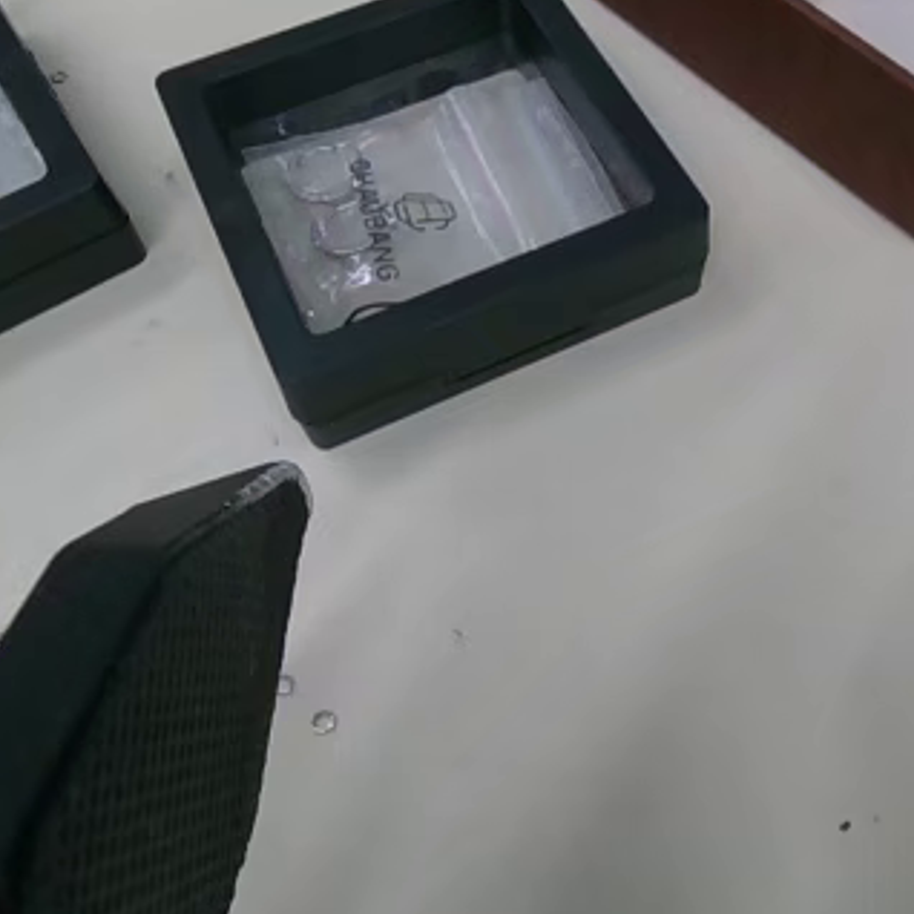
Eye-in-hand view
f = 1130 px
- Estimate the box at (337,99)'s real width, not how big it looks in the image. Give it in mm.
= 66
